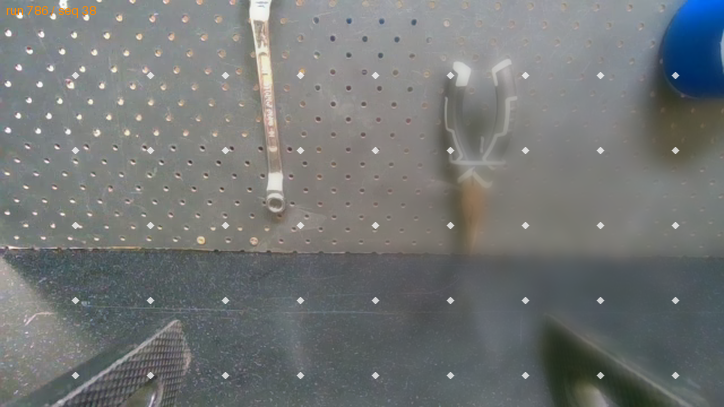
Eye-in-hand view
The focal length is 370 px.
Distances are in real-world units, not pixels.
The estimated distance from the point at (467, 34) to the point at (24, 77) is 368 mm.
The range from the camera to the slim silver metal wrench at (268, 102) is 306 mm.
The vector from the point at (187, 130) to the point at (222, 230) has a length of 99 mm.
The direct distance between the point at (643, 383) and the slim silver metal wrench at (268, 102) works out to 296 mm.
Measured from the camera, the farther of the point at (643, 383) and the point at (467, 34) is the point at (467, 34).
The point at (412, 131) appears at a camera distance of 321 mm.
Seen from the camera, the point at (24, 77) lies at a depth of 304 mm.
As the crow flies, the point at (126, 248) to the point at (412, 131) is 303 mm.
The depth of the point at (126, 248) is 366 mm.
